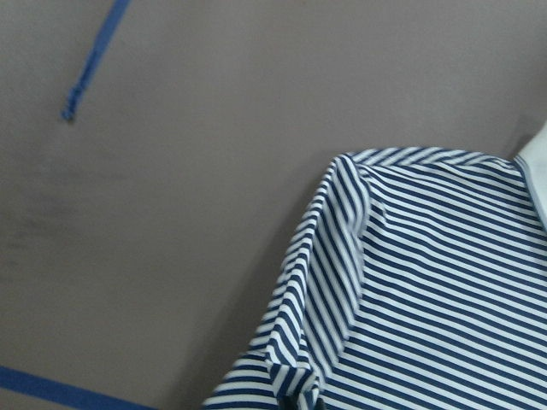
[request] Q: distance between the point at (160, 141) and the point at (508, 253)? I need it in cm.
[reply] 22.4
[request] How far does the point at (38, 101) lie from the point of view of this shot? I need it in cm.
[reply] 24.6
[request] Tell me how far into the scene the point at (25, 379) sits, measured from the camera. I need it in cm.
[reply] 20.3
